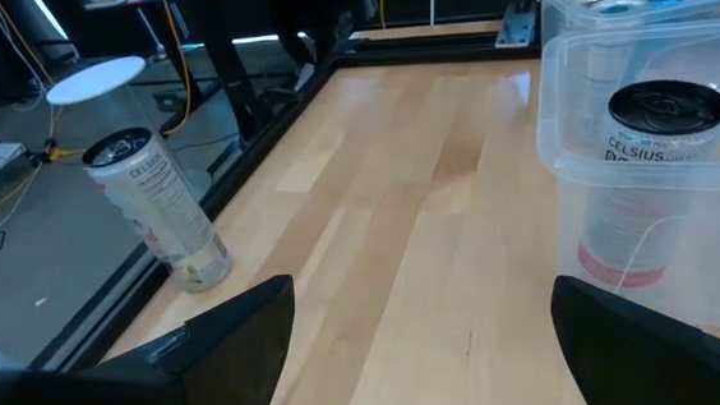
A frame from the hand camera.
> Measure the width of the can at (132, 168) from the image. Use cm. A rough figure will do.
~6 centimeters
> How long is the can at (132, 168) please in cm? A rough figure will do.
~16 centimeters
